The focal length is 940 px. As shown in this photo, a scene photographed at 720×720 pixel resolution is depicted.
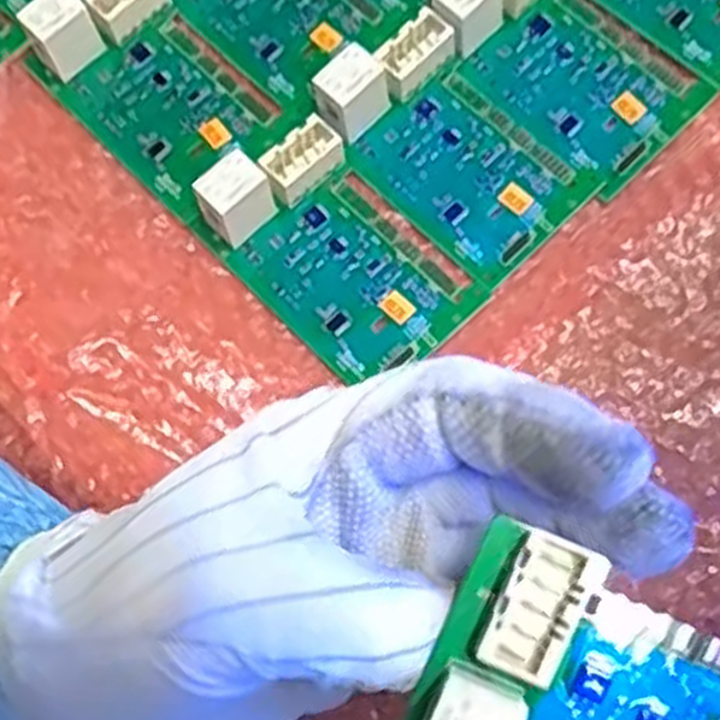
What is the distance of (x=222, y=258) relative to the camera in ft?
1.176

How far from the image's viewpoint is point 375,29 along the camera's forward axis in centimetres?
39.4

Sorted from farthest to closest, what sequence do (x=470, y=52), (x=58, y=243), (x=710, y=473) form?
(x=470, y=52)
(x=58, y=243)
(x=710, y=473)

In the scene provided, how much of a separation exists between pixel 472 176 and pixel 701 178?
0.082 meters

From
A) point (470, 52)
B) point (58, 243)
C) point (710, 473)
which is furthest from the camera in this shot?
point (470, 52)

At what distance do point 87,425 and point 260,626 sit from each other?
148 millimetres

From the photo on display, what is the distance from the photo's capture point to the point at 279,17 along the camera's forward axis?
398 mm

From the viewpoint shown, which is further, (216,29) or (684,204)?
(216,29)

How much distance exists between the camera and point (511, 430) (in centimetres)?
18.3

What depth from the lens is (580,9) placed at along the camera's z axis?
1.282 ft

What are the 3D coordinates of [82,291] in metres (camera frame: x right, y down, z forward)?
(-0.093, -0.020, 0.328)

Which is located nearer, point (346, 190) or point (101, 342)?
point (101, 342)

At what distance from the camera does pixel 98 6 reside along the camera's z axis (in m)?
0.392

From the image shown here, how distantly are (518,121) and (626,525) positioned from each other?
223 mm

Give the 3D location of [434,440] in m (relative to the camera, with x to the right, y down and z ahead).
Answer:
(0.016, 0.017, 0.196)

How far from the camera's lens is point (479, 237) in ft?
1.161

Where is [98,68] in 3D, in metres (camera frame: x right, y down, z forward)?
(-0.101, -0.108, 0.394)

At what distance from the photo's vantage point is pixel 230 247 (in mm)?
360

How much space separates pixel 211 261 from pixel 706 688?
9.38 inches

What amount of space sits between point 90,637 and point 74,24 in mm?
263

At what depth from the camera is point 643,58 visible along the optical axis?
379 mm

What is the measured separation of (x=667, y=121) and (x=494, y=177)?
0.068 metres
